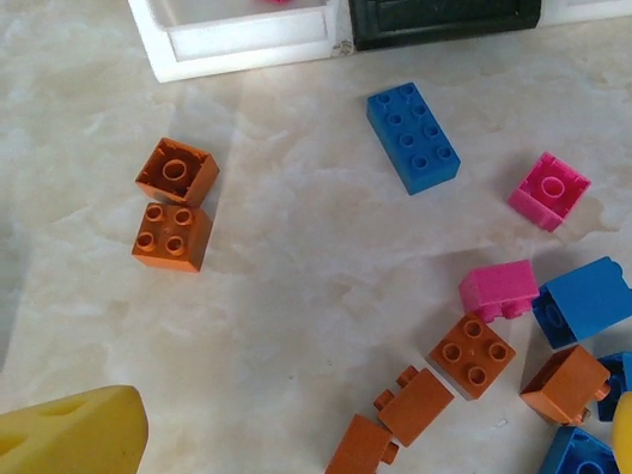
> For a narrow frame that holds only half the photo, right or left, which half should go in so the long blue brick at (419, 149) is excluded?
left
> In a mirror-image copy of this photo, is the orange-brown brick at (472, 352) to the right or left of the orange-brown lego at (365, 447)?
left
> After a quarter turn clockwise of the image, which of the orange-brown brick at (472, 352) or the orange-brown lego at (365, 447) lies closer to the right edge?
the orange-brown brick
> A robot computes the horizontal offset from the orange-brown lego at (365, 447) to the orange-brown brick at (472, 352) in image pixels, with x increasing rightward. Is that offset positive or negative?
positive
